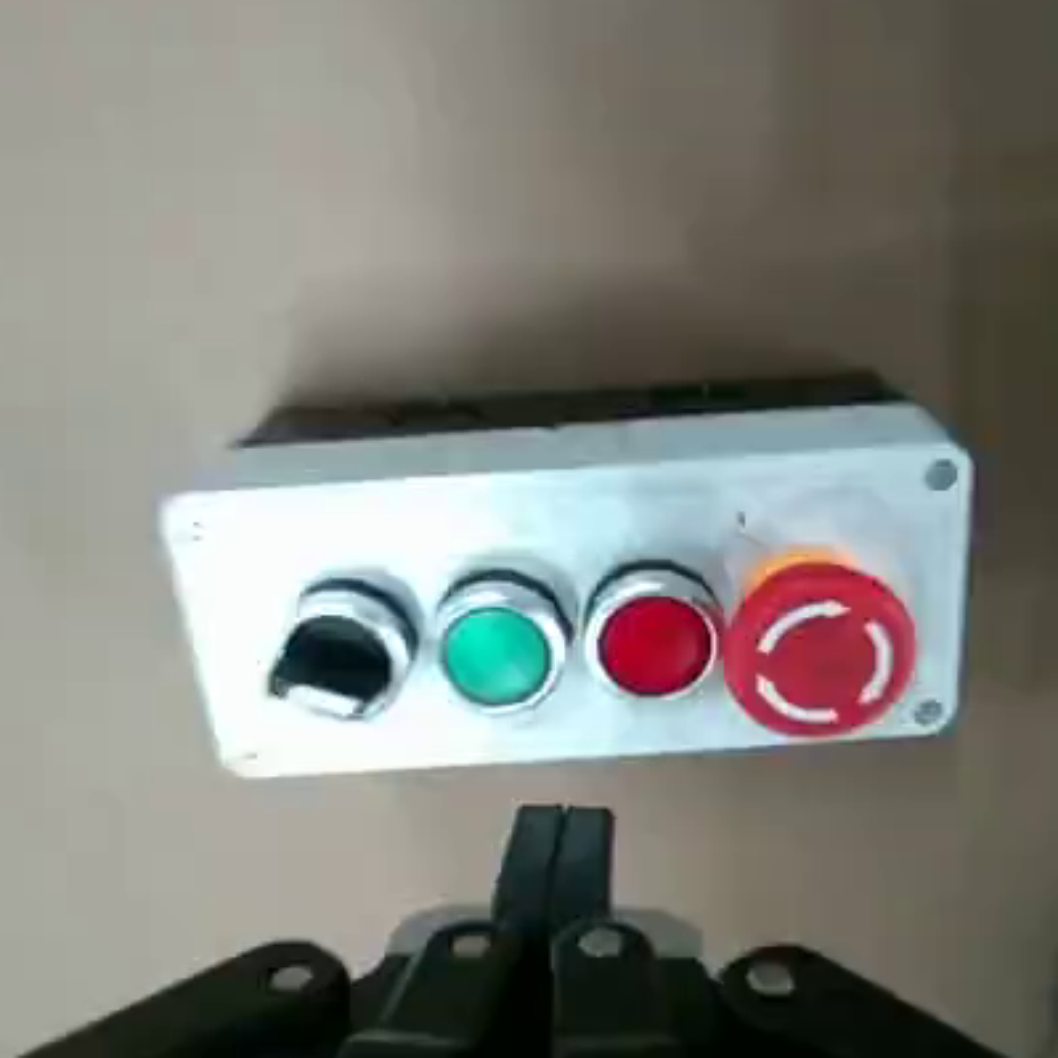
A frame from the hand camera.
The object referred to as the control box near (709, 566) is roughly seventeen centimetres long.
